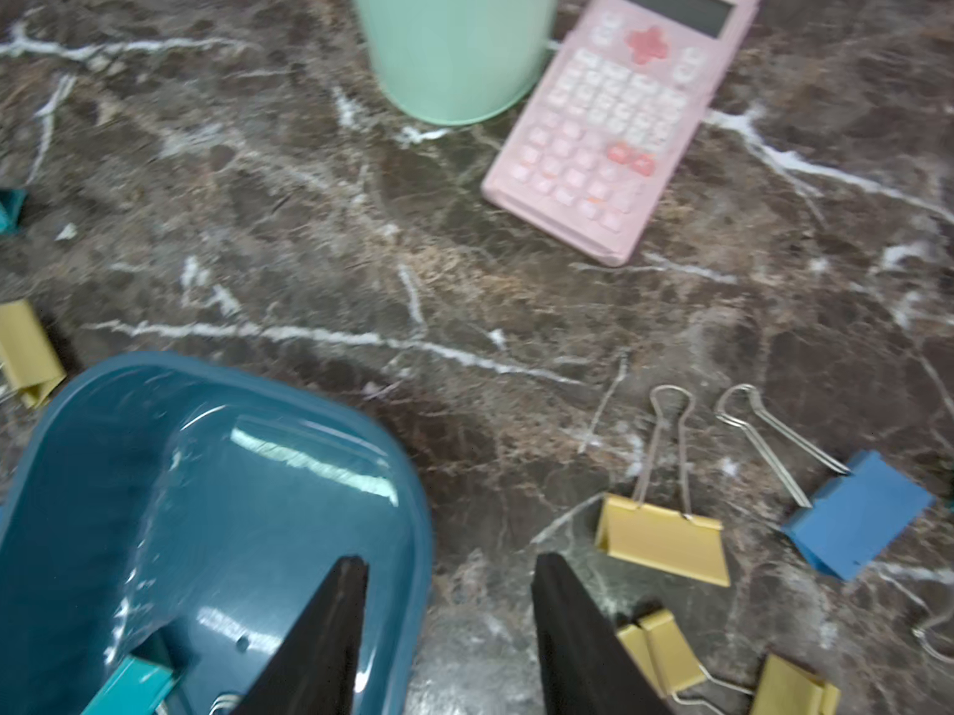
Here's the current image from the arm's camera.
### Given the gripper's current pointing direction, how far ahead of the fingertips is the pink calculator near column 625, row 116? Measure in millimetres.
Roughly 178 mm.

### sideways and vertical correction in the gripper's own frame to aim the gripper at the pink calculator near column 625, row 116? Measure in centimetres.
It's 9.1 cm to the right and 8.9 cm up.

